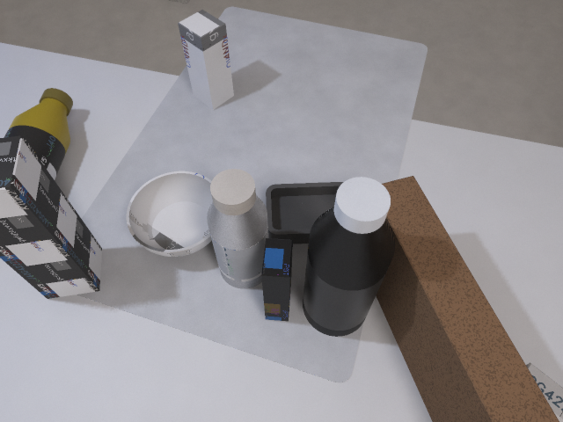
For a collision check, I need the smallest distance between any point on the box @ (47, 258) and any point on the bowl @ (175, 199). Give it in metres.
0.032 metres.
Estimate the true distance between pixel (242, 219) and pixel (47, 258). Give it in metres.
0.149 metres.
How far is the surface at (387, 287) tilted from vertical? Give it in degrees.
0 deg.
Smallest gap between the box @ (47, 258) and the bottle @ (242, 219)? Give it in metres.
0.104 metres.
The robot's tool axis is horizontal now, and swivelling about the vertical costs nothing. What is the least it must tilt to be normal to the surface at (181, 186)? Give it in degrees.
28 deg.
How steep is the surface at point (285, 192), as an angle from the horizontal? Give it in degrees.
86 deg.
